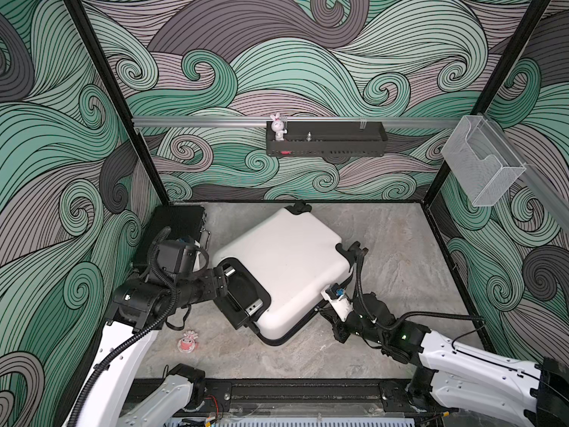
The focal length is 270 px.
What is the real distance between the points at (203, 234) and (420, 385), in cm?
86.4
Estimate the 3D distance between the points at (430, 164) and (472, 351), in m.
0.835
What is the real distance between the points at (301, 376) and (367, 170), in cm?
82.1
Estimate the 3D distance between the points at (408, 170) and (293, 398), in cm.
96.7
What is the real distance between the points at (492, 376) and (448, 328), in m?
0.439
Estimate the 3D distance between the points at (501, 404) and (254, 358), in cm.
58.3
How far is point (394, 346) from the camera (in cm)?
58.6
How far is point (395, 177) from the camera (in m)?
1.192
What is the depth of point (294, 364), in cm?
80.7
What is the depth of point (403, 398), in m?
0.742
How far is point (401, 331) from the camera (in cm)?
60.2
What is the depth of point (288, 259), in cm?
80.0
